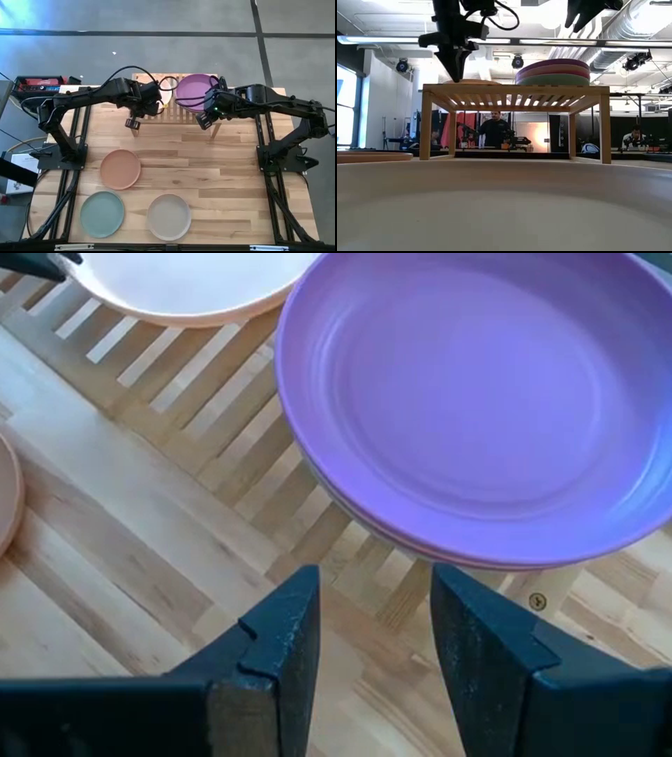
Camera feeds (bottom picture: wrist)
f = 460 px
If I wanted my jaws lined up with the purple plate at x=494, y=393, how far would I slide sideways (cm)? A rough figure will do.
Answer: That's 7 centimetres right.
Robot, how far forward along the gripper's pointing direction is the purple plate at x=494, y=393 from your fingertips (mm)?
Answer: Around 132 millimetres forward.
